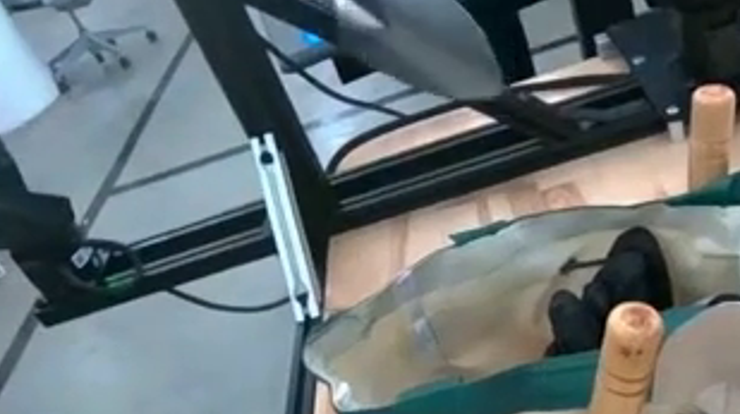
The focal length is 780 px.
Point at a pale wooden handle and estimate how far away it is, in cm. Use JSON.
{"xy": [714, 101], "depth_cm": 30.6}
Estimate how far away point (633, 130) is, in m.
0.652
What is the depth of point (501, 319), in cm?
35.3
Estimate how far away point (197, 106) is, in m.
3.548
